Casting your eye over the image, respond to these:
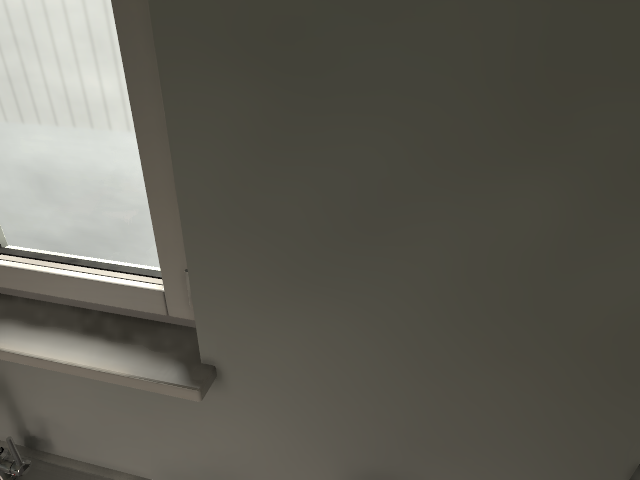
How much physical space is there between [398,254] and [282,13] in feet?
1.061

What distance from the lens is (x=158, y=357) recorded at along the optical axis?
699 mm

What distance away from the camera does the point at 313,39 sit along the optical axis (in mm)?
419

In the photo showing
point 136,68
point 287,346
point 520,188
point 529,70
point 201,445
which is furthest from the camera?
point 201,445

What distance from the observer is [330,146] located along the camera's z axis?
0.467 m

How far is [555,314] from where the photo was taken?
499 millimetres

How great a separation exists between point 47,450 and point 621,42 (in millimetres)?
1364

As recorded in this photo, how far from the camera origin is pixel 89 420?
0.853 meters

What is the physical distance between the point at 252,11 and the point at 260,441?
74.2 cm

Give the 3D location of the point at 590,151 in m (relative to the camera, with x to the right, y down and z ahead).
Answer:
(0.295, -0.097, 0.408)

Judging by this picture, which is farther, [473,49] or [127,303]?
[127,303]

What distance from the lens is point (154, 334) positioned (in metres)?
0.755

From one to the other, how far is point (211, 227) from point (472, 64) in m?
0.398

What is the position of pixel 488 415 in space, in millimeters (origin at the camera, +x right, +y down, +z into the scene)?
(270, 281, 598)

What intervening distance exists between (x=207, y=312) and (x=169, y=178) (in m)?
0.230

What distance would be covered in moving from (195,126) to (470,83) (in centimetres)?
33.9

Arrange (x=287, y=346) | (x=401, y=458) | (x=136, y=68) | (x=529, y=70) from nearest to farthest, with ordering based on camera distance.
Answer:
(x=529, y=70) < (x=136, y=68) < (x=287, y=346) < (x=401, y=458)

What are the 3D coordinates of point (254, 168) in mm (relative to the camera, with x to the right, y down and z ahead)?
(-88, -96, 501)

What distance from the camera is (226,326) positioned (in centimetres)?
63.6

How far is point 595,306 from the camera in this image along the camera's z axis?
0.483 meters

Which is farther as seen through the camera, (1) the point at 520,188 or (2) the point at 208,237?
(2) the point at 208,237

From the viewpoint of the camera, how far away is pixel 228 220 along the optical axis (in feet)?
1.787
